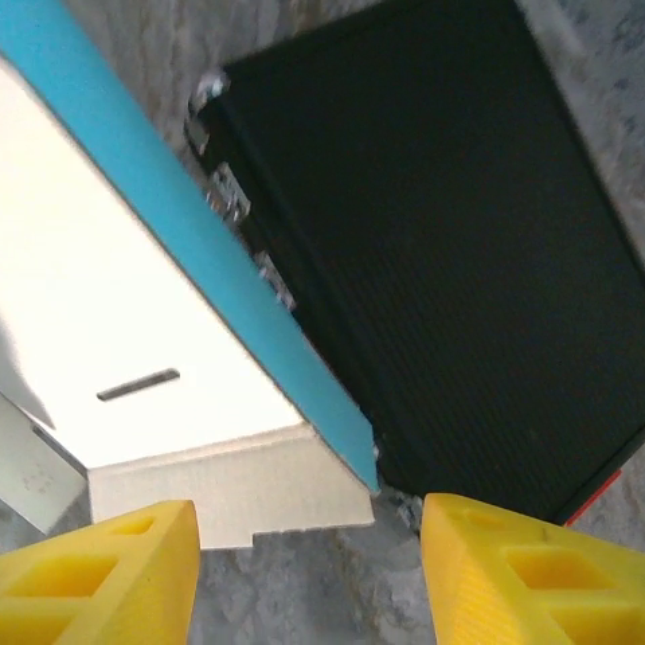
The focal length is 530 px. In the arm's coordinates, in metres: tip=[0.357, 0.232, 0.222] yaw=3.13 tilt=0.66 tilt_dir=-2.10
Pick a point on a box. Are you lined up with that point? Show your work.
Box: at (223, 484)
Where the gripper would land if lowered vertically: (224, 466)
Error right in the picture ≈ 0.000 m
Error up in the picture ≈ -0.006 m
Picture right, in the arm's axes = (cos(yaw), sin(yaw)) = (cos(3.13), sin(3.13)) = (-1.000, 0.012)
Picture up, in the arm's axes = (-sin(yaw), cos(yaw)) = (-0.012, -1.000)
Move = error right × picture right + error up × picture up = 0.000 × (-1.000, 0.012) + (-0.006) × (-0.012, -1.000) = (0.000, 0.006) m
Target = tip + move = (0.357, 0.232) + (0.000, 0.006) = (0.357, 0.238) m
Distance to move = √(0.000² + 0.006²) = 0.006 m
Lined up (within 0.02 m)? 0.006 < 0.02, so yes
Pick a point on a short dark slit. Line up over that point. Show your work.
Short dark slit: at (139, 386)
Where the gripper would land if lowered vertically: (224, 466)
Error right in the picture ≈ -0.025 m
Error up in the picture ≈ 0.026 m
Picture right, in the arm's axes = (cos(yaw), sin(yaw)) = (cos(3.13), sin(3.13)) = (-1.000, 0.012)
Picture up, in the arm's axes = (-sin(yaw), cos(yaw)) = (-0.012, -1.000)
Move = error right × picture right + error up × picture up = -0.025 × (-1.000, 0.012) + 0.026 × (-0.012, -1.000) = (0.025, -0.026) m
Target = tip + move = (0.357, 0.232) + (0.025, -0.026) = (0.382, 0.206) m
Distance to move = √(0.025² + (-0.026)²) = 0.036 m
Lined up already (within 0.02 m)? 0.036 ≥ 0.02, so no
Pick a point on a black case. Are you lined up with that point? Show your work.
Black case: at (452, 229)
Where the gripper would land if lowered vertically: (224, 466)
Error right in the picture ≈ 0.133 m
Error up in the picture ≈ 0.105 m
Picture right, in the arm's axes = (cos(yaw), sin(yaw)) = (cos(3.13), sin(3.13)) = (-1.000, 0.012)
Picture up, in the arm's axes = (-sin(yaw), cos(yaw)) = (-0.012, -1.000)
Move = error right × picture right + error up × picture up = 0.133 × (-1.000, 0.012) + 0.105 × (-0.012, -1.000) = (-0.134, -0.103) m
Target = tip + move = (0.357, 0.232) + (-0.134, -0.103) = (0.223, 0.129) m
Distance to move = √((-0.134)² + (-0.103)²) = 0.169 m
Lined up (within 0.02 m)? 0.169 ≥ 0.02, so no
